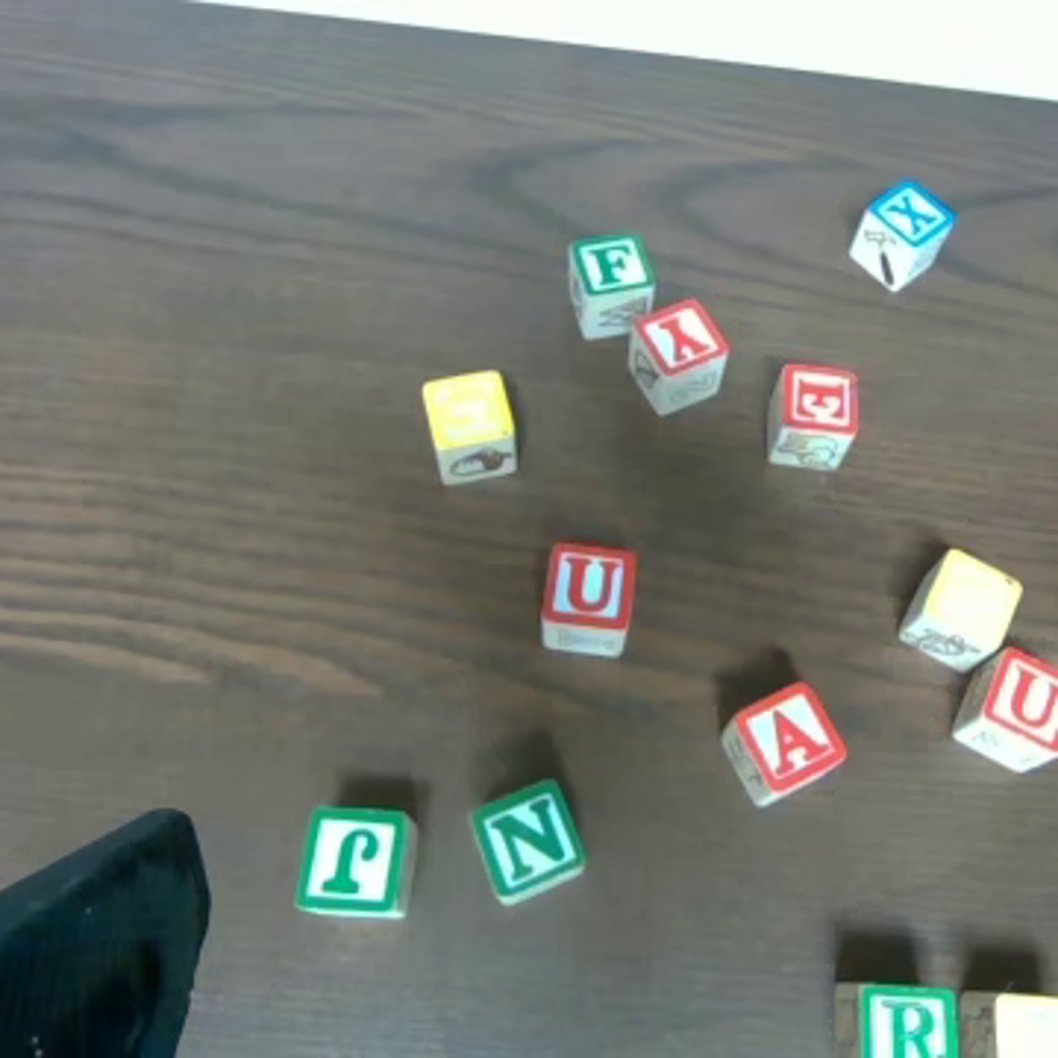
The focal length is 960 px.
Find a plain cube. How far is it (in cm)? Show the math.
Location: (956, 621)
Opposite edges: (937, 660), (985, 566)
Size in pixels = sqrt((985 - 937)^2 + (660 - 566)^2) = 106 px
Real size: about 4.0 cm
Distance from the camera = focal length * real size / size in pixels = 960 * 4.0 / 106 = 36.2 cm
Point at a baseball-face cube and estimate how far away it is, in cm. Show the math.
Location: (780, 739)
Opposite edges: (736, 768), (826, 718)
Size in pixels = sqrt((826 - 736)^2 + (768 - 718)^2) = 103 px
Real size: about 3.5 cm
Distance from the camera = focal length * real size / size in pixels = 960 * 3.5 / 103 = 32.6 cm
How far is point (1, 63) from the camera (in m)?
0.454
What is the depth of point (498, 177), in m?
0.451
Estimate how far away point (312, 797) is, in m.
0.326
